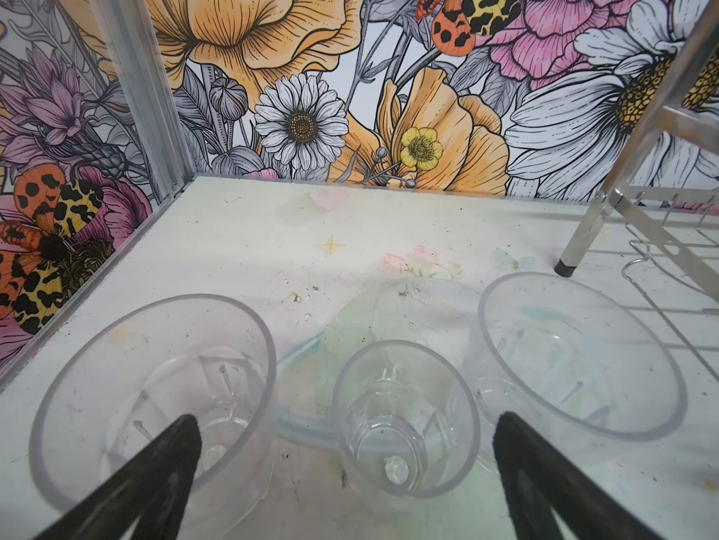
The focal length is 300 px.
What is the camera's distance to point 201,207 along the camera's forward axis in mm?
358

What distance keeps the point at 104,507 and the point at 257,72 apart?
425 mm

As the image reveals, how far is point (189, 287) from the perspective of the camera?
270 mm

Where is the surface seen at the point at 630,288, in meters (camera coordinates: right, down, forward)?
(0.266, 0.017, 0.309)

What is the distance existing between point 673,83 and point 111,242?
21.17 inches

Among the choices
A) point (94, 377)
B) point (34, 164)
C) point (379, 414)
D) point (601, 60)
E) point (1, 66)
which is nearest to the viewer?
point (94, 377)

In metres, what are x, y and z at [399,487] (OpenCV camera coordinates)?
(0.022, 0.115, 0.177)

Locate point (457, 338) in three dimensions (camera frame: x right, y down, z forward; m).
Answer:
(0.080, 0.052, 0.254)

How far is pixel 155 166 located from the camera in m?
0.41

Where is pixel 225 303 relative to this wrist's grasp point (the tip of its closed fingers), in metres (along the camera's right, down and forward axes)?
(-0.061, -0.033, 0.049)

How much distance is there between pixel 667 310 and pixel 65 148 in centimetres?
59.5

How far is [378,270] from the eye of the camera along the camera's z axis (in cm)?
30.3

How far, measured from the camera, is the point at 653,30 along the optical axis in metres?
0.33

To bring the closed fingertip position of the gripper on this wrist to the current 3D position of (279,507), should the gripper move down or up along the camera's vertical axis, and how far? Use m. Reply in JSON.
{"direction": "down", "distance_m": 0.071}

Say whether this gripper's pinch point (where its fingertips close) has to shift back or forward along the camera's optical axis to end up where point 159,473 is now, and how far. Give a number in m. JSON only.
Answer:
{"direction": "back", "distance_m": 0.019}

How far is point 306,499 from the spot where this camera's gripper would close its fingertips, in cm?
10.4

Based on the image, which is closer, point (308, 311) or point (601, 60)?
point (308, 311)

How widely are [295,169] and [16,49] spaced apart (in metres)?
0.29

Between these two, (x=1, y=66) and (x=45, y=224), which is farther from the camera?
(x=45, y=224)

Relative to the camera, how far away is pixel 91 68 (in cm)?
30.5

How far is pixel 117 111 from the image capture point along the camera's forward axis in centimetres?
34.3

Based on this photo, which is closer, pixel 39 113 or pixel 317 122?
pixel 39 113

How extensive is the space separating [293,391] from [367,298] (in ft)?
0.33

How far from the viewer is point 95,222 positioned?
328mm

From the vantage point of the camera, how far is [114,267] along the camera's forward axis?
278 mm

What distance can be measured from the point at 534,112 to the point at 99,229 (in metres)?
0.54

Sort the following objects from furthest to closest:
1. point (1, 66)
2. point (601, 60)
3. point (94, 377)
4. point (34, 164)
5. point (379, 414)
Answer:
point (601, 60) > point (34, 164) > point (1, 66) > point (379, 414) > point (94, 377)
